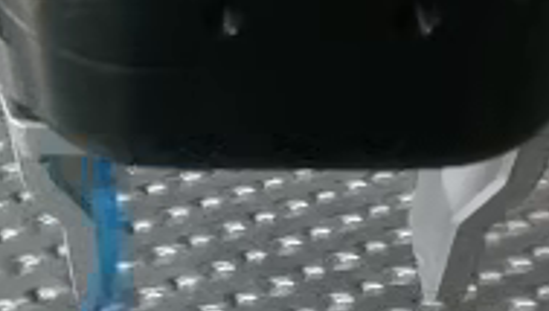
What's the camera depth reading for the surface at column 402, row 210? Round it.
Roughly 33 centimeters
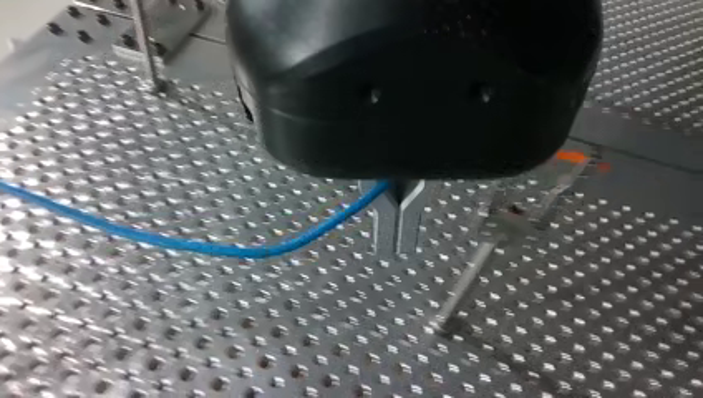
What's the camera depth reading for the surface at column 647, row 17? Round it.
Roughly 61 centimeters
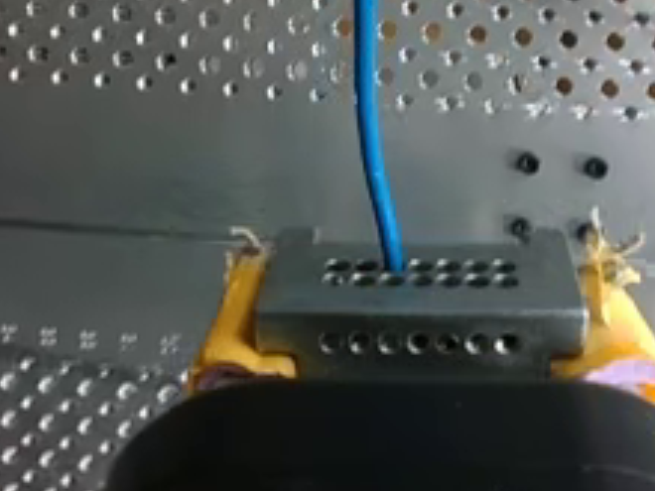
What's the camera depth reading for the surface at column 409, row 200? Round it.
Roughly 43 centimeters
